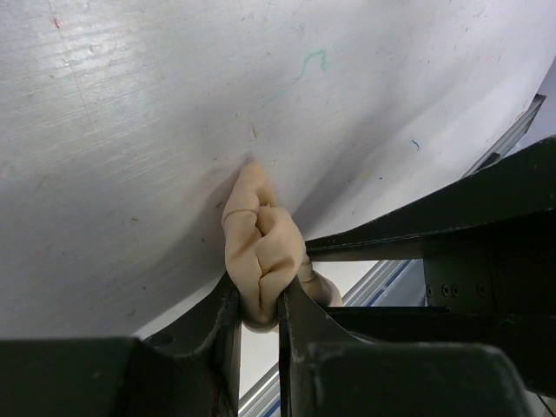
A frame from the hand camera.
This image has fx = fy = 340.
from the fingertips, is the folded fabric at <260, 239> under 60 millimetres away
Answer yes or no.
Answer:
Yes
